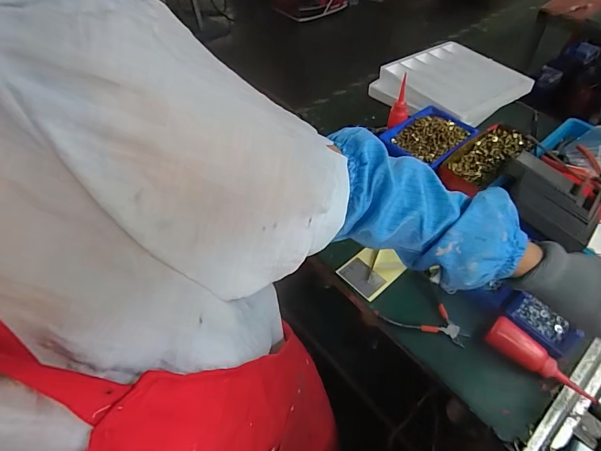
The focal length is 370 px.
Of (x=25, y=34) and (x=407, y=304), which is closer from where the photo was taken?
(x=25, y=34)

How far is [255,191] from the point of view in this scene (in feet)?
0.657

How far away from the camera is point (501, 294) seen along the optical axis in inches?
22.51

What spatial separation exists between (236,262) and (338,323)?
933mm

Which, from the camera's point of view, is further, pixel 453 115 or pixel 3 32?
pixel 453 115

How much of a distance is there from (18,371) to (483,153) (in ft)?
2.921

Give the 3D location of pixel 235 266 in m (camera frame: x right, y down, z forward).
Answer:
(-0.035, 0.024, 0.217)

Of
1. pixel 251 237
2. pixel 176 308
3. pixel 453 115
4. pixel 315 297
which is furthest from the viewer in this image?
pixel 315 297

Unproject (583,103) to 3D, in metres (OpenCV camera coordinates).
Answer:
(1.448, -0.624, 1.709)

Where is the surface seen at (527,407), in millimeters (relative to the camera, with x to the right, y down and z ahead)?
(333, 266, 494)

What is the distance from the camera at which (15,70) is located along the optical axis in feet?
0.406

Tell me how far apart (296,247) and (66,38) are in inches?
6.33

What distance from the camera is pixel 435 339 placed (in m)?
0.575

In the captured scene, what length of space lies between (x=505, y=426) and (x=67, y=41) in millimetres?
609

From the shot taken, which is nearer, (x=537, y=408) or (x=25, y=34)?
(x=25, y=34)

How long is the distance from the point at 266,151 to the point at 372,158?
0.149 metres

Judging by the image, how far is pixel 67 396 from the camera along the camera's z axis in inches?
5.69

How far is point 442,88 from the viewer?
984 millimetres

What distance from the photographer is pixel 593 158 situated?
2.384ft

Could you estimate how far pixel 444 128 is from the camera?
2.766 feet

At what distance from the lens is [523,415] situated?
486mm

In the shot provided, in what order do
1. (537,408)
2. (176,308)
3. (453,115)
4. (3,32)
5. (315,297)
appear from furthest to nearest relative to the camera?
1. (315,297)
2. (453,115)
3. (537,408)
4. (176,308)
5. (3,32)

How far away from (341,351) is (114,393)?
0.985 metres
